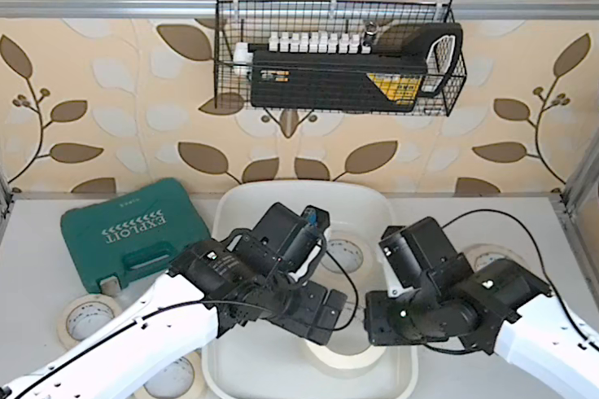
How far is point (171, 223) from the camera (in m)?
1.12
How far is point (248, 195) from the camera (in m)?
1.13
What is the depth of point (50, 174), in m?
1.23
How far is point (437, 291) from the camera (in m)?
0.60
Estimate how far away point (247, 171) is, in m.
1.23
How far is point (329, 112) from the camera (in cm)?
114.6
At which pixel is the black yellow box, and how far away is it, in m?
(406, 64), 0.850 m
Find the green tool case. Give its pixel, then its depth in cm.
(102, 238), 110.8 cm
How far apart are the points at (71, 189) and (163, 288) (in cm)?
81.4
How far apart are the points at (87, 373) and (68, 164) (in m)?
0.83
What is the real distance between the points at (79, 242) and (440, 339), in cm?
68.1
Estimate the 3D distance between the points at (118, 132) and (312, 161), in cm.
38.7
